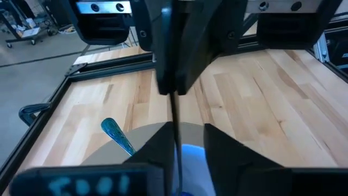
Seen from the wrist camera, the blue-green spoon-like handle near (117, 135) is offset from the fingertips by 9 centimeters left.
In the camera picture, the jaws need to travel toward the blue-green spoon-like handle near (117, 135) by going down.
